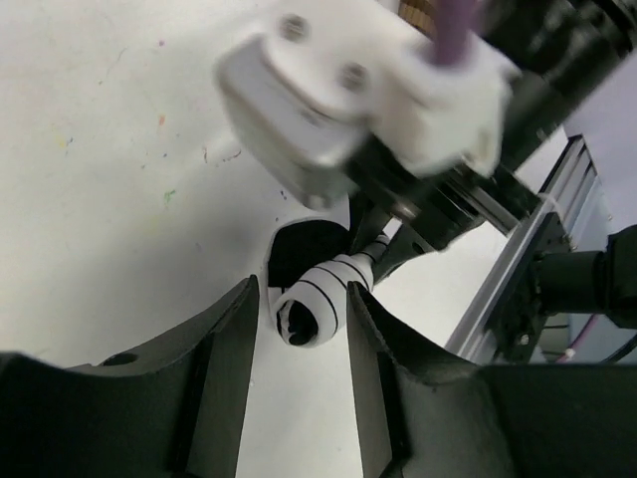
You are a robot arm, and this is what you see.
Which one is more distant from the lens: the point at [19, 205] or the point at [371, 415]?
point at [19, 205]
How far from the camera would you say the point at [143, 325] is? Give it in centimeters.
18.2
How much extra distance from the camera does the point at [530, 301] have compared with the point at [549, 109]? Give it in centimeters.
25.1
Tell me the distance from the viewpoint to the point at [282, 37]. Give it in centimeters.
8.8
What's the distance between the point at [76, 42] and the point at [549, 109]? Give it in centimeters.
20.3
